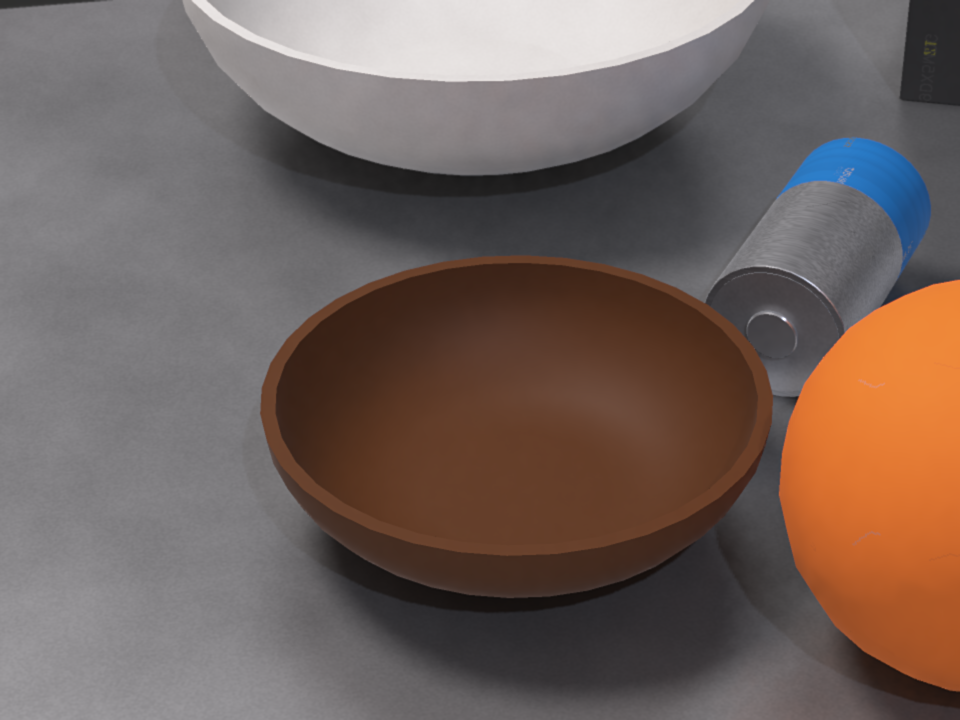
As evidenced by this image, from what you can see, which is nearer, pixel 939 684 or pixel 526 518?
pixel 939 684

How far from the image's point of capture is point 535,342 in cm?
51.7

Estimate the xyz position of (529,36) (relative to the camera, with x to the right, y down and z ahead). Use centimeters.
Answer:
(1.4, -8.9, 65.4)

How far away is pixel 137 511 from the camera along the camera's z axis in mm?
491

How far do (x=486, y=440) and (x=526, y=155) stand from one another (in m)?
0.091

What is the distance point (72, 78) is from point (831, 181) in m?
0.224

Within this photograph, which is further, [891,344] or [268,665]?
[268,665]

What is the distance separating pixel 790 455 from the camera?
432mm

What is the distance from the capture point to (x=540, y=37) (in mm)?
653

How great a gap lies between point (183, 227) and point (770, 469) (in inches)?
6.55

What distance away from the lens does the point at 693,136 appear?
24.27 inches

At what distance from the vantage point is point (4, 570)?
1.561ft

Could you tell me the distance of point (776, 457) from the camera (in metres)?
0.504

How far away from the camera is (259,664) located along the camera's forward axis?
452 mm

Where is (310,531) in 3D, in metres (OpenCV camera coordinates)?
(-0.035, 0.035, 0.485)

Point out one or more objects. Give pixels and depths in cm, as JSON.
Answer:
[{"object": "battery", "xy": [823, 256], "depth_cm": 50.9}]

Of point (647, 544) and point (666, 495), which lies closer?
point (647, 544)

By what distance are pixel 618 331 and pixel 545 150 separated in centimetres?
6.9
